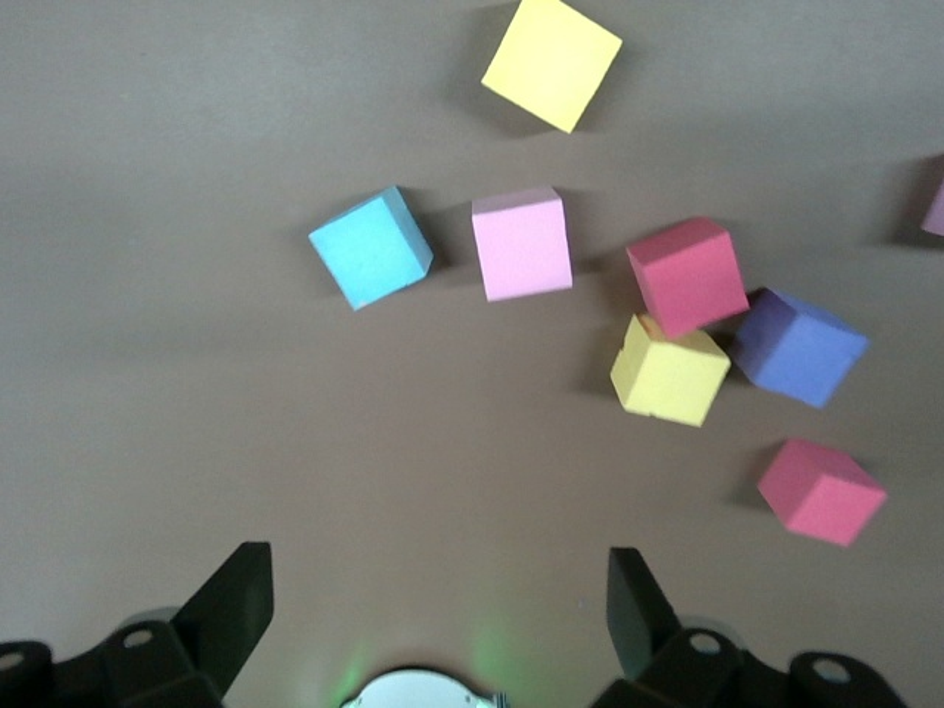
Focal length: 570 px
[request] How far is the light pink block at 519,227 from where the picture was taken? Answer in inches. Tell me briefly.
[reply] The estimated depth of the light pink block at 519,227 from the camera is 14.8 inches.
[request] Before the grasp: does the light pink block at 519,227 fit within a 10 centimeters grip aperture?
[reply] yep
